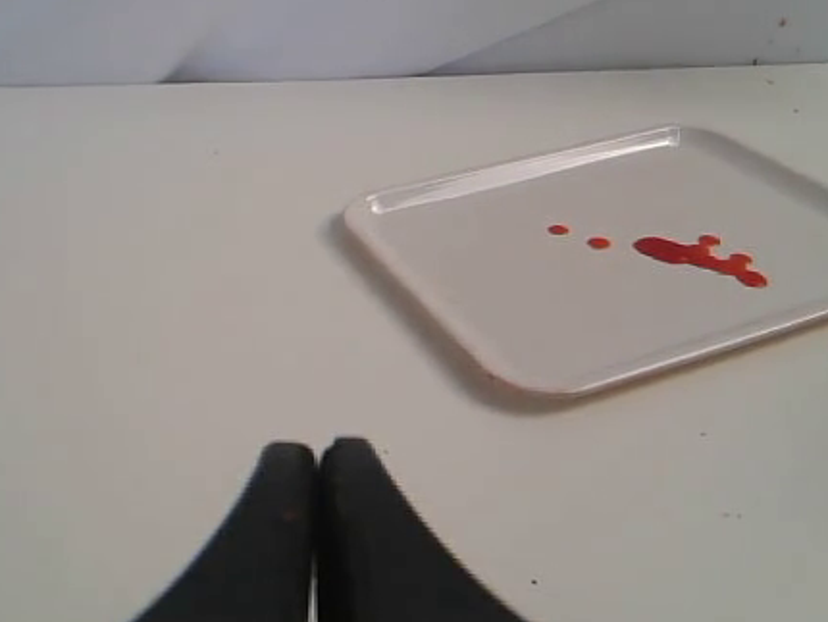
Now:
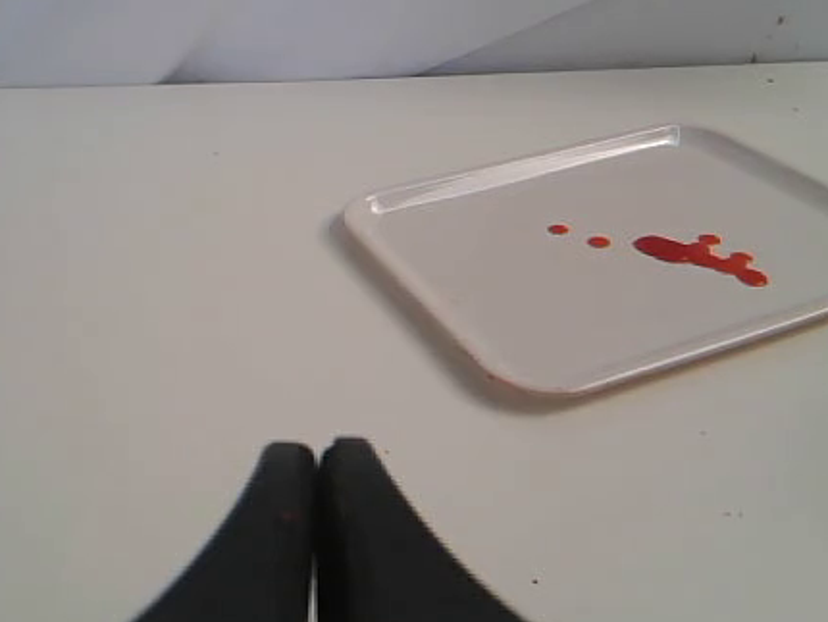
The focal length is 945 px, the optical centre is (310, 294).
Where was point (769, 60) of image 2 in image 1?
[769, 63]
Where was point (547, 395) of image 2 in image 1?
[547, 396]
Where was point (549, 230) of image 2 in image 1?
[549, 230]
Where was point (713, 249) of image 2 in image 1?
[712, 250]
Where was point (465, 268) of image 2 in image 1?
[465, 268]
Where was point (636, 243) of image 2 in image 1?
[636, 244]
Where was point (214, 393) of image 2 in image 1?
[213, 392]
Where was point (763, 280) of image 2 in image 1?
[762, 281]
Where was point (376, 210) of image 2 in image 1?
[376, 210]
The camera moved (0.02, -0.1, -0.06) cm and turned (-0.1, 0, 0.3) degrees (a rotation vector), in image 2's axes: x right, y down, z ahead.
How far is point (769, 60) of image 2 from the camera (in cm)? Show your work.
In image 1: (769, 63)
Lens distortion: small
With the camera's turn undone = (769, 63) rotated by (0.1, 0, -0.3) degrees = (768, 59)
Disparity in x = 768 - 769 = -1 px, too small to triangulate
Depth ≈ 72.2 cm
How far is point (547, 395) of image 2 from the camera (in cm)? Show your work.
In image 1: (547, 396)
Lens distortion: small
With the camera's turn undone = (547, 396) rotated by (0.1, 0, -0.3) degrees = (547, 393)
Disparity in y = 393 - 395 = -2 px, too small to triangulate
Depth ≈ 38.5 cm
